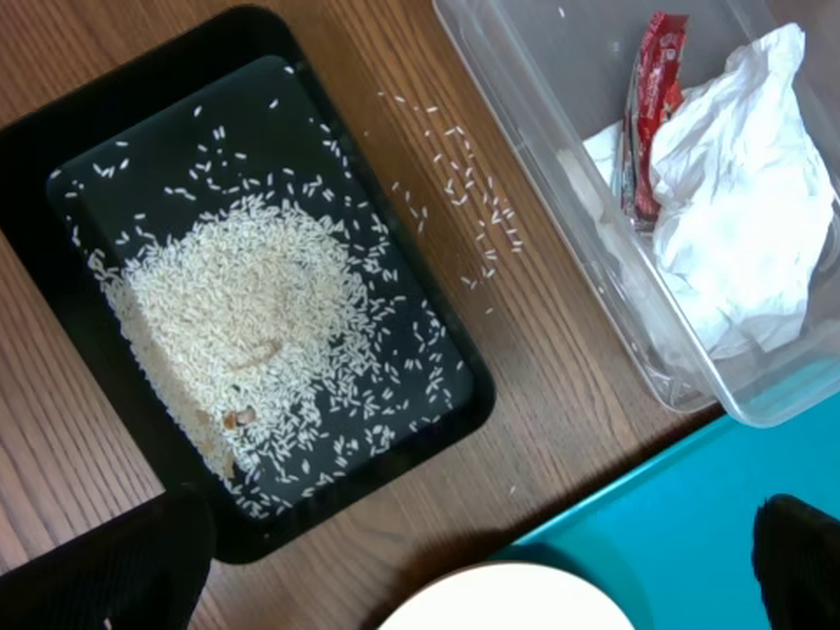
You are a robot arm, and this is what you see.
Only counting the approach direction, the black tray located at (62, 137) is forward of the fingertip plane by 267 mm.
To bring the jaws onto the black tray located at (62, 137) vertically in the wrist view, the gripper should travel 23 mm up.
